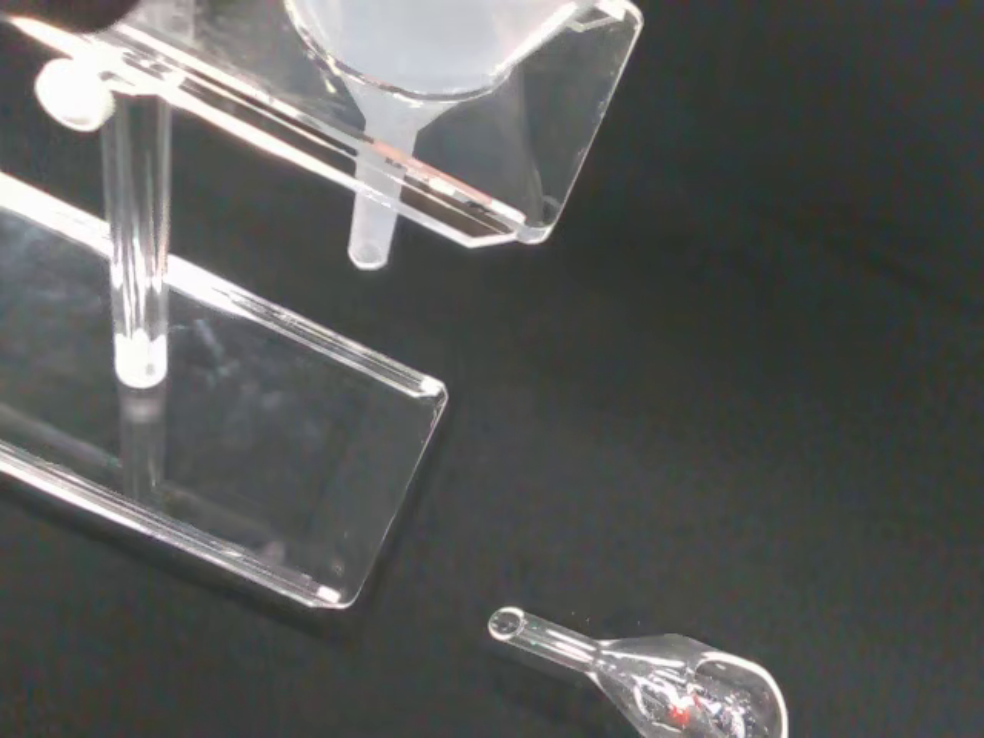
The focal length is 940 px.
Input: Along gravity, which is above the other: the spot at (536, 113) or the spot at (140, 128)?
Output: spot at (536, 113)
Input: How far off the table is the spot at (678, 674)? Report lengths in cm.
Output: 1.7
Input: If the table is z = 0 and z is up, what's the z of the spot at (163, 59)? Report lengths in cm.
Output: 18.5
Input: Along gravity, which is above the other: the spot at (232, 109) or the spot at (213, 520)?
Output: spot at (232, 109)
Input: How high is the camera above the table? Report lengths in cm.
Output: 30.4
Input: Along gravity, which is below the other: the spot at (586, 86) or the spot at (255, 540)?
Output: spot at (255, 540)
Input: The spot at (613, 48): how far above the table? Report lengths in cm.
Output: 18.8
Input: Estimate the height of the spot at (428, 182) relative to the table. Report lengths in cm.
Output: 18.5
